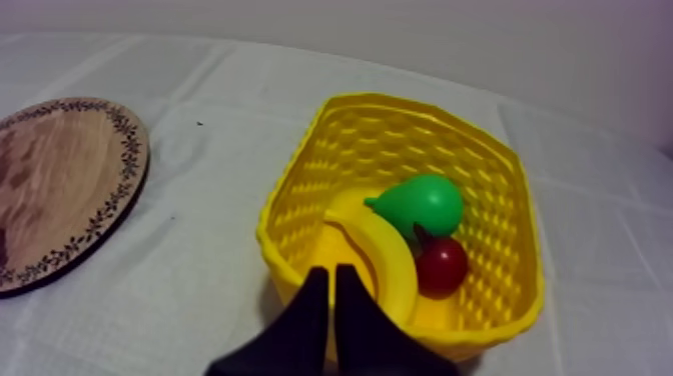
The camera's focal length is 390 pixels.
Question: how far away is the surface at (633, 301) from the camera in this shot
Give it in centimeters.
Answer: Around 34.2 centimeters.

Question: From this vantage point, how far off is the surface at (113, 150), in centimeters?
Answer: Around 36.4 centimeters.

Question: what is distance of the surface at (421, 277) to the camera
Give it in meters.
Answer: Around 0.305 meters.

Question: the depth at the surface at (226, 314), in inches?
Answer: Around 10.6 inches.

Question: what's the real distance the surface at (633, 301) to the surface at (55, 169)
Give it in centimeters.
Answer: Around 65.9 centimeters.

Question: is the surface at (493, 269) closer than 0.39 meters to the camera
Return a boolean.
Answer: True

